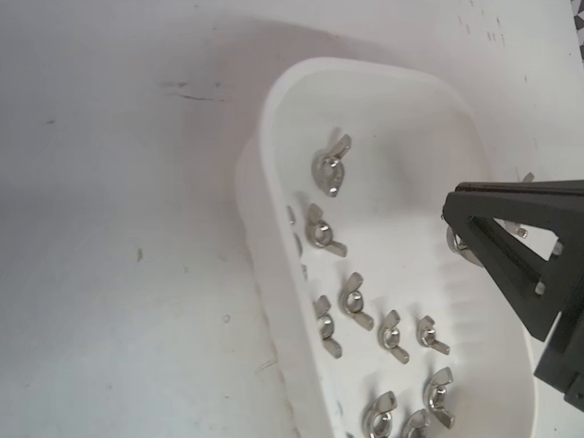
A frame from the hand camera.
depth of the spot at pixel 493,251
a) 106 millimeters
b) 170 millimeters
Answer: b
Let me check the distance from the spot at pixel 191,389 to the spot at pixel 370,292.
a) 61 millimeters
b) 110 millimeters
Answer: b
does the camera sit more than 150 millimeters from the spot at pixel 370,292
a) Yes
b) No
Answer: a
